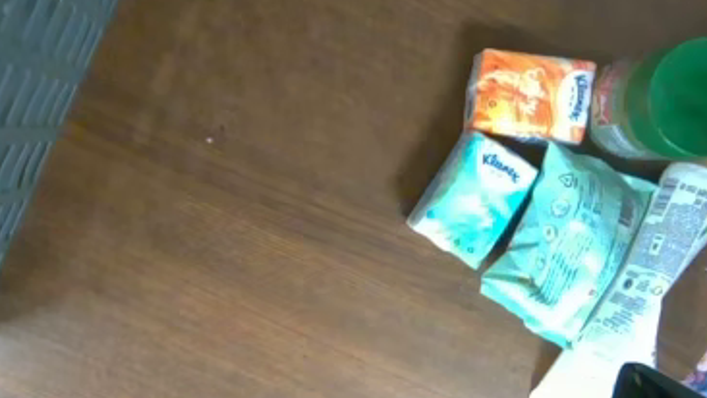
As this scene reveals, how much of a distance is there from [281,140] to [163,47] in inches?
3.90

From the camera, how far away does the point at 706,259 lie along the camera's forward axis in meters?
0.45

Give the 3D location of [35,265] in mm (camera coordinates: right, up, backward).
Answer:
(-212, -44, -404)

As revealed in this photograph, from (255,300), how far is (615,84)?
26.4 centimetres

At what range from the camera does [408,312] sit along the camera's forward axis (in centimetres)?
43.2

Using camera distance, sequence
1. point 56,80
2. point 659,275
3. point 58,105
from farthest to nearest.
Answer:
1. point 659,275
2. point 58,105
3. point 56,80

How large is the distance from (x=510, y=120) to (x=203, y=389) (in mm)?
268

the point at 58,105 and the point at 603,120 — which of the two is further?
the point at 603,120

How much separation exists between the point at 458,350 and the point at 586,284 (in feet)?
0.32

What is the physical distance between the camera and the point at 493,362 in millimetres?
440

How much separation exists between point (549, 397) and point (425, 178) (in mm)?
168

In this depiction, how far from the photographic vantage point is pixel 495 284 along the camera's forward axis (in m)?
0.40

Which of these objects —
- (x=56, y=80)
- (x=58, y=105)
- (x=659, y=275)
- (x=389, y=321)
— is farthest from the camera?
(x=389, y=321)

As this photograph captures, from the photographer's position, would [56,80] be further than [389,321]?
No

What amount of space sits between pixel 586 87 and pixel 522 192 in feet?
0.26

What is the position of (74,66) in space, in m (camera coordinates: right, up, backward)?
(-0.164, 0.078, -0.355)

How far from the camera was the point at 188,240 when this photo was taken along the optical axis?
413 mm

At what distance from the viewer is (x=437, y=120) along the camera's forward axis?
0.43 m

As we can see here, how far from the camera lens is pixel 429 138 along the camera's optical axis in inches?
16.78

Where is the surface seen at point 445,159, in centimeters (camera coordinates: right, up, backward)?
(6.1, 2.7, -42.7)

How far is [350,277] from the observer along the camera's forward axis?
0.43 m

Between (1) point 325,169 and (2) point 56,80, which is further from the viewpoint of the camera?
(1) point 325,169

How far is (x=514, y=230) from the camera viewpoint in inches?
16.33
